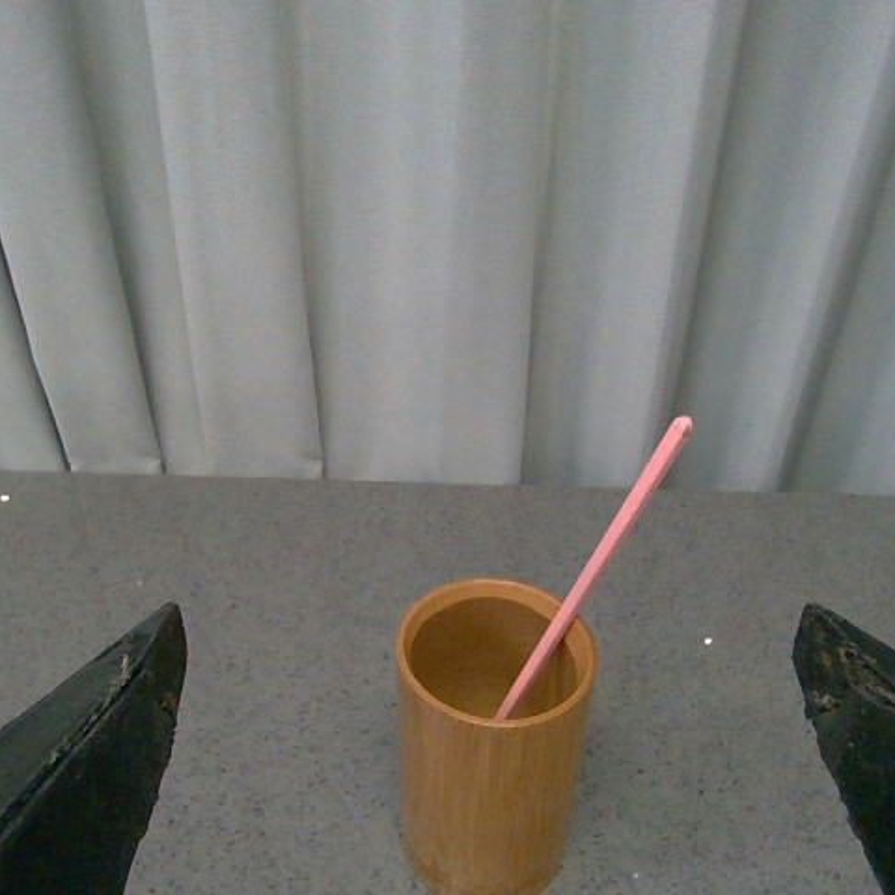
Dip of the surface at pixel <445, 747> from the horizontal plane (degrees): 88
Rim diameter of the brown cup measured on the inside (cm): 7.2
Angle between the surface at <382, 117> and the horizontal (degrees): 89
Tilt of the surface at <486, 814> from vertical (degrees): 2
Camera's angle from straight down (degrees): 59
